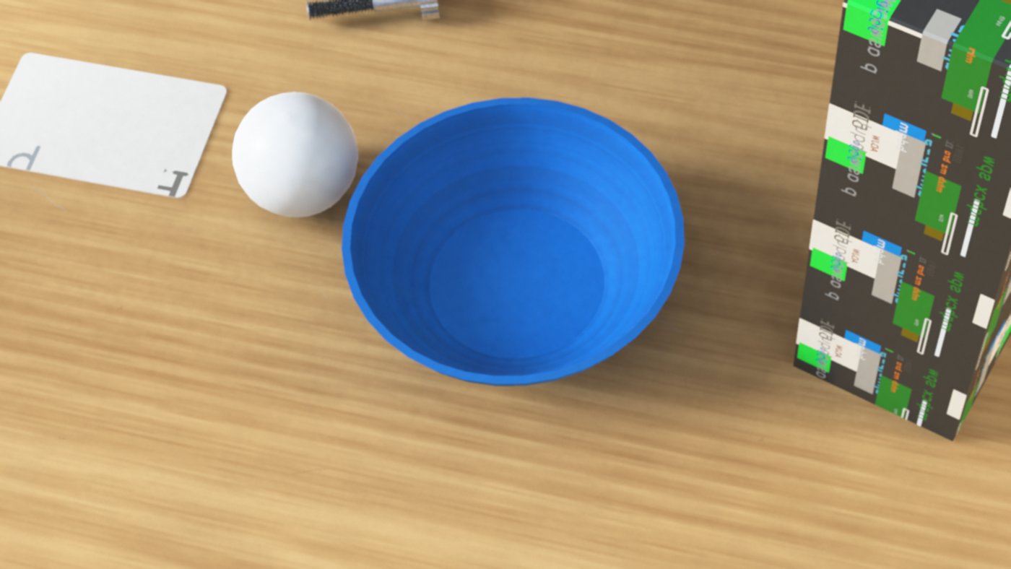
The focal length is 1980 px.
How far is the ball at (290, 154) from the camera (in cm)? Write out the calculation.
Actual size ≈ 4.5 cm
Edges: (232, 154), (357, 154)
Size in the image = 357 − 232 = 125 px
Depth = focal length × actual size ÷ size in the image = 1980 × 4.5 ÷ 125 = 71.3 cm
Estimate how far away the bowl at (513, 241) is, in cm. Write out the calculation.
Actual size ≈ 11.8 cm
Edges: (342, 241), (684, 241)
Size in the image = 684 − 342 = 342 px
Depth = focal length × actual size ÷ size in the image = 1980 × 11.8 ÷ 342 = 68.3 cm
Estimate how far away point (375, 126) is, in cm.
75.9
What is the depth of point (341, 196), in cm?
72.4
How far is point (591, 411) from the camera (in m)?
0.689
